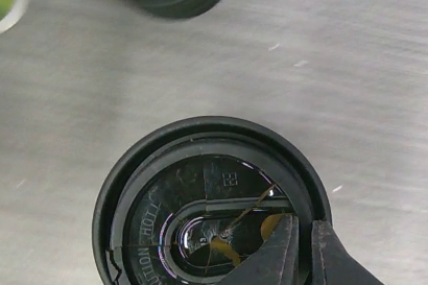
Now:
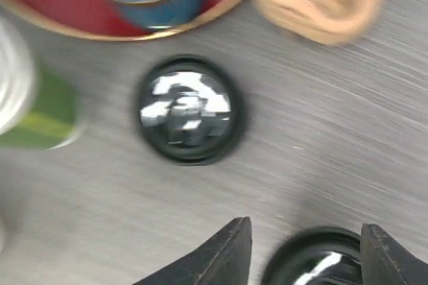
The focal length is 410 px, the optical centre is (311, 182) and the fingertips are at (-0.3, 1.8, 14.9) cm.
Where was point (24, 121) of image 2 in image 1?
out of view
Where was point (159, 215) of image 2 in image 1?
[151, 92]
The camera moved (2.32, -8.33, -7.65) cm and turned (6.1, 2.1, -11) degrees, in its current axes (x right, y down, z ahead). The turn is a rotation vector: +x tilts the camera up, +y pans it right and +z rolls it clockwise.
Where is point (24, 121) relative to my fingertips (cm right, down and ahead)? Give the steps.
Same point in image 1: out of view, so can't triangulate
Estimated depth ≈ 27.5 cm
Right of the camera ≈ -19.5 cm
Down from the camera ≈ -4.1 cm
Offset = (right, down, depth) − fingertips = (-19.5, -4.1, 27.5) − (-0.3, 1.8, 14.9) = (-19.2, -5.9, 12.6) cm
Between the fingers? no
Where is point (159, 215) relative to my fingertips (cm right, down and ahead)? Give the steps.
Same point in image 1: (151, 92)
Lens distortion: small
Corrected for the turn = (151, 92) rotated by (-6.1, -2.1, 11) degrees = (153, 106)
Shift in y = 106 − 215 = -109 px
Pixels from centre = 106 − 182 = -76 px
Depth = (focal length × move down − pixels from centre × move ahead) ÷ shift = (410 × (-8.33) − (-76) × (-7.65)) ÷ (-109) = (-3415.3 − 581.4) ÷ (-109) = -3996.7 ÷ (-109) = 36.7 cm
Right of the camera = (x − centre x) × depth ÷ focal length = (159 − 311) × 36.7 ÷ 410 = -13.6 cm
Down from the camera = (y − centre y) × depth ÷ focal length = (215 − 182) × 36.7 ÷ 410 = 3.0 cm
Offset = (right, down, depth) − fingertips = (-13.6, 3.0, 36.7) − (-0.3, 1.8, 14.9) = (-13.3, 1.2, 21.8) cm
Between the fingers? no
